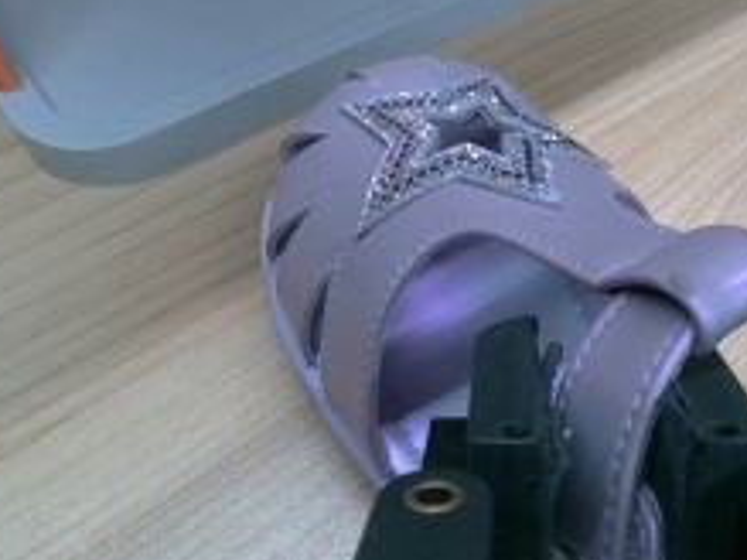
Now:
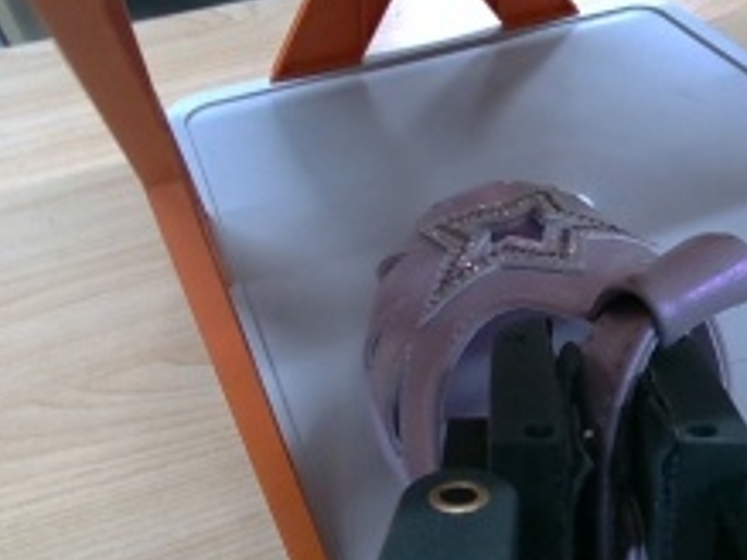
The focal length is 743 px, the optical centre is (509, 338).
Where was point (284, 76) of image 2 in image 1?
out of view
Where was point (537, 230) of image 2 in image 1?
moved
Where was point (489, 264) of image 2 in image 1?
moved
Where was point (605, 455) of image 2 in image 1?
on the gripper
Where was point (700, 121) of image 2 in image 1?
out of view
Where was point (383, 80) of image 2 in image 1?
out of view
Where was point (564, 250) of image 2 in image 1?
moved
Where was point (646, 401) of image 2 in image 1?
on the gripper
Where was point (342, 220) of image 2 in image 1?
out of view
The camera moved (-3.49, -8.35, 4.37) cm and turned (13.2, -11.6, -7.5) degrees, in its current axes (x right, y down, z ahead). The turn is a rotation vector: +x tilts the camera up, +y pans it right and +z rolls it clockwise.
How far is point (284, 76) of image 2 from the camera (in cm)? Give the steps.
Same point in image 1: out of view, so can't triangulate
Depth by eye ≈ 30.3 cm
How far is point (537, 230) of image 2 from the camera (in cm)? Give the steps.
Same point in image 1: it moved, so can't triangulate
Depth by eye ≈ 13.3 cm
